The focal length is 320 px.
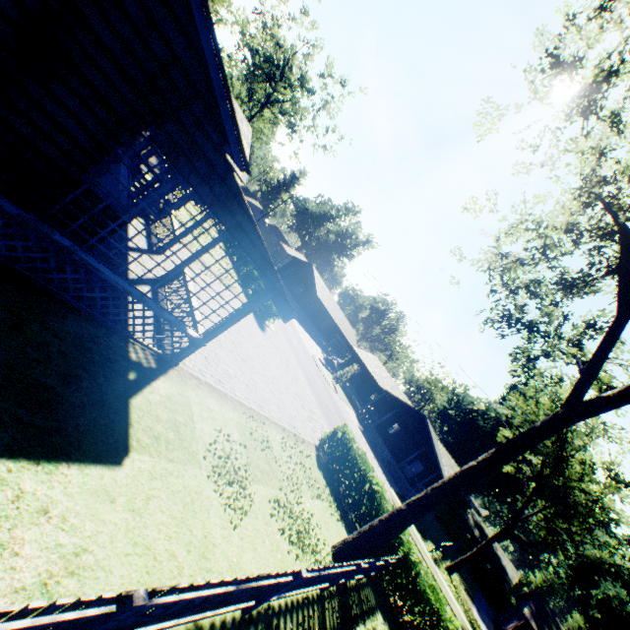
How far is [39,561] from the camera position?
3.52m

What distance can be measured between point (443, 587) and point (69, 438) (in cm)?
2686

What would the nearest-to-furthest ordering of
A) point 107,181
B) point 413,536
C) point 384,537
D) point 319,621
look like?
point 319,621, point 107,181, point 384,537, point 413,536

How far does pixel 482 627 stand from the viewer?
2622 cm

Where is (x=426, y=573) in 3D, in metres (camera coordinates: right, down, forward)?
(4.16, 9.62, 11.73)

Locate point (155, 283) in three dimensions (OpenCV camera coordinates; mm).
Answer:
(-5380, -1043, 10594)

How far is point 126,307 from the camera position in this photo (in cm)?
819

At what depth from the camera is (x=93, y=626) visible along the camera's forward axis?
113 inches

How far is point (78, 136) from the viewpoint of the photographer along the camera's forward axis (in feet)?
15.8

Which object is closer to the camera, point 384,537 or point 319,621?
point 319,621

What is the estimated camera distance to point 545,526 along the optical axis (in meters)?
26.6

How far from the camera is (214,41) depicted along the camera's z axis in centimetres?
432

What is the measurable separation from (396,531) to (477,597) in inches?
1547

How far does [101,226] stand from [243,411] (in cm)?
692

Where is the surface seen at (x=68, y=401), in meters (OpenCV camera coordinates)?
(-3.96, 1.38, 5.06)

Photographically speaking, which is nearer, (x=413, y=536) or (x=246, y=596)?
(x=246, y=596)

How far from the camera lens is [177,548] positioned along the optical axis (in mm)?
5176

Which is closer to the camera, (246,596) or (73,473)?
(73,473)

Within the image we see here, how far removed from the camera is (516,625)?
27406 millimetres

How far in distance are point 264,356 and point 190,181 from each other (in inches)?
503

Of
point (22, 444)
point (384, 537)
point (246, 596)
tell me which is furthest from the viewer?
point (384, 537)

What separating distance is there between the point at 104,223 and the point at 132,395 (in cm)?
346

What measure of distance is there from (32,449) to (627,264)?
16.3 metres
